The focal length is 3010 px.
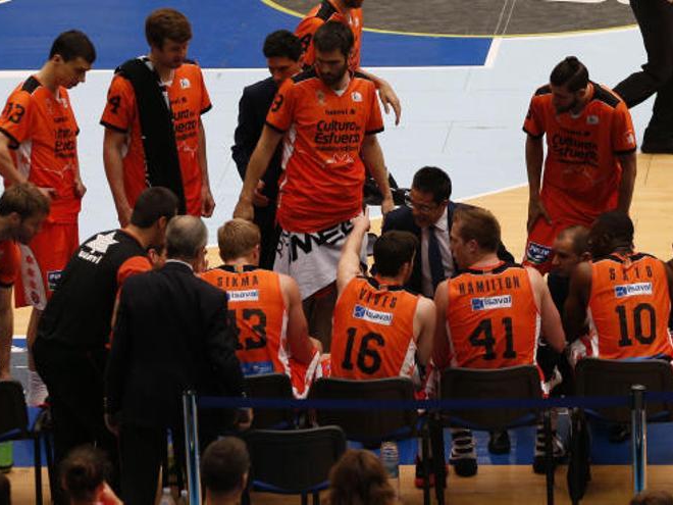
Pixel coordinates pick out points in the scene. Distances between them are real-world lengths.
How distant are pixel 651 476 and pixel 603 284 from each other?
3.74ft

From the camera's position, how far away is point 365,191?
2141cm

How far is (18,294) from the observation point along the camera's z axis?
60.6ft

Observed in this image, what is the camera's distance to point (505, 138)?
28.5 m

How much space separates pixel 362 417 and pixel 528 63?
18725mm

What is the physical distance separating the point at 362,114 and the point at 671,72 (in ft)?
29.9

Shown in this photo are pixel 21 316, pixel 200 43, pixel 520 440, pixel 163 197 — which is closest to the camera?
pixel 163 197

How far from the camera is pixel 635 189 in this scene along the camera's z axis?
2557cm

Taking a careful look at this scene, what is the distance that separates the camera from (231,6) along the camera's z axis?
3827cm

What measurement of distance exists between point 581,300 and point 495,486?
1076 millimetres

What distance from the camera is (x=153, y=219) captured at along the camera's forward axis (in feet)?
47.1

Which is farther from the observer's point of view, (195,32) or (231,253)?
(195,32)

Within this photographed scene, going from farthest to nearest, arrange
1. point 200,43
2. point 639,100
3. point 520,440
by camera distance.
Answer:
1. point 200,43
2. point 639,100
3. point 520,440

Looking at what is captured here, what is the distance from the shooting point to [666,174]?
86.5 feet

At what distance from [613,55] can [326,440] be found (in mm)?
20334

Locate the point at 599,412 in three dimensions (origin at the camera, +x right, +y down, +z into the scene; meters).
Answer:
(1.30, 0.79, 14.92)

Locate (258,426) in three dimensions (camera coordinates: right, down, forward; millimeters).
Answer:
(-387, 866, 14927)

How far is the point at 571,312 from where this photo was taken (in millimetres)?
16091

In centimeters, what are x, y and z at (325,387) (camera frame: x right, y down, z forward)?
(-5, 63, 1408)

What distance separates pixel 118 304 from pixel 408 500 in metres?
2.57

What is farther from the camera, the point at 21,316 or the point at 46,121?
the point at 21,316

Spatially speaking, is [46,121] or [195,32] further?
[195,32]

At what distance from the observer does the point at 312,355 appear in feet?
51.6
